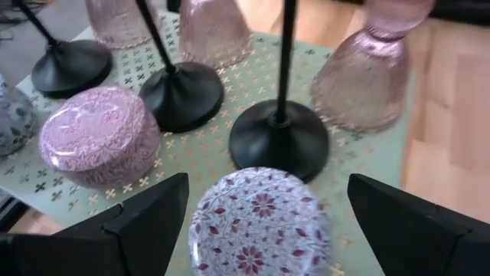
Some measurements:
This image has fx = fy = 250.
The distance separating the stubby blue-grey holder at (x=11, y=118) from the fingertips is 190 mm.
